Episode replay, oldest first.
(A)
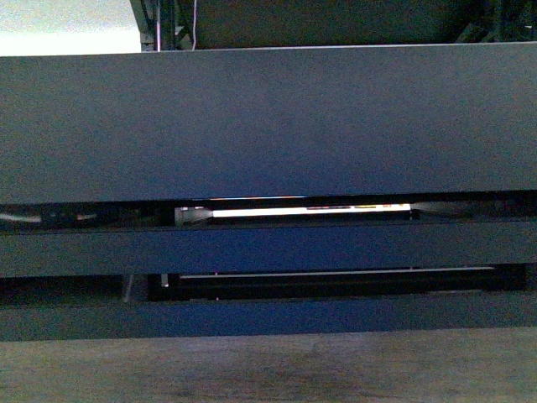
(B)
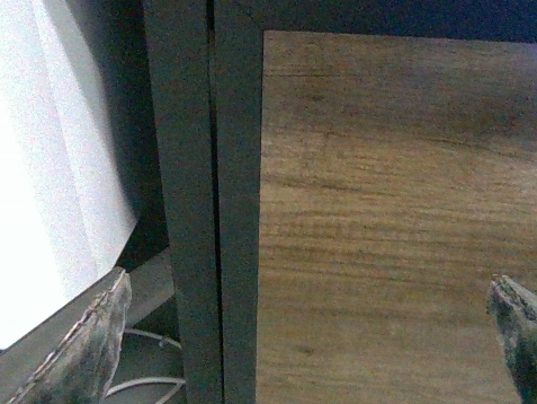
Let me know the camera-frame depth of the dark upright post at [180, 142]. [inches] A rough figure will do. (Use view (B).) about 11 inches
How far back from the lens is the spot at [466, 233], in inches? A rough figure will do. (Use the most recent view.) about 12 inches
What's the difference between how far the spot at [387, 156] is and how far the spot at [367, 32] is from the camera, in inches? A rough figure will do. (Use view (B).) about 2 inches
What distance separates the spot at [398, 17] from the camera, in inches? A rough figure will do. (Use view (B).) about 9 inches
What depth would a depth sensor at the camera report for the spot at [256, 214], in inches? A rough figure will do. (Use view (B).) about 12 inches
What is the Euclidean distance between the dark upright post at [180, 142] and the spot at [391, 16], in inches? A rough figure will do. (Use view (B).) about 6 inches
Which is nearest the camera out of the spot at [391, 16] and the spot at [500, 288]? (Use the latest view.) the spot at [500, 288]
